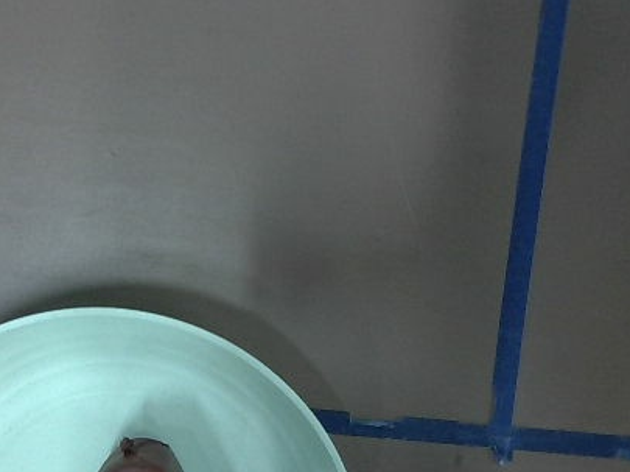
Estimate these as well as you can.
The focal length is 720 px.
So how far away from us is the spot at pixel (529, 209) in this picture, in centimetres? ~29 cm
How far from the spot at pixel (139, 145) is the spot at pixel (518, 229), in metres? ~0.15 m
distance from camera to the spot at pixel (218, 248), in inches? ~11 in
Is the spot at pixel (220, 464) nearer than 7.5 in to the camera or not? no
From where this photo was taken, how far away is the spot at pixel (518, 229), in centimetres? ~29 cm
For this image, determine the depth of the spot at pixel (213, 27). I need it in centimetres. ~28 cm
